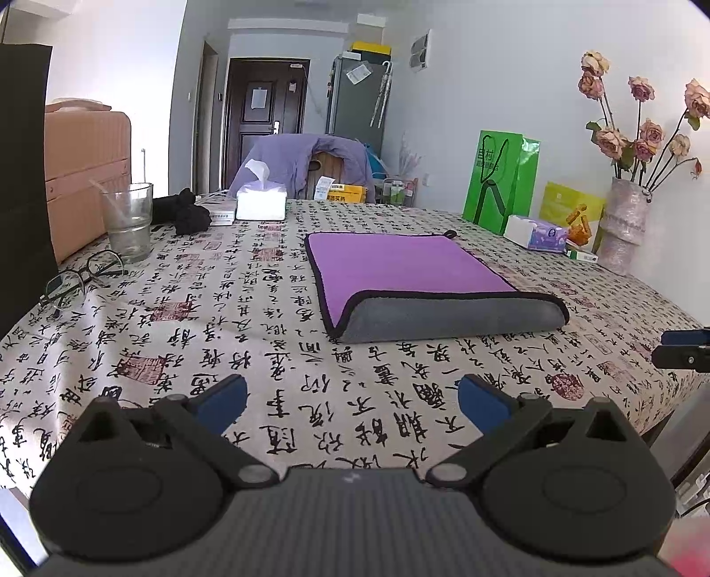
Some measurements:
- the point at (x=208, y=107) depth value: 350.8 centimetres.
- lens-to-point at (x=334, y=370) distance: 25.9 centimetres.
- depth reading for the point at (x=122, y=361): 22.5 centimetres.
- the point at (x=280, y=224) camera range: 64.4 centimetres.
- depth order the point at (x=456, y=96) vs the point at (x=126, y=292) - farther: The point at (x=456, y=96).
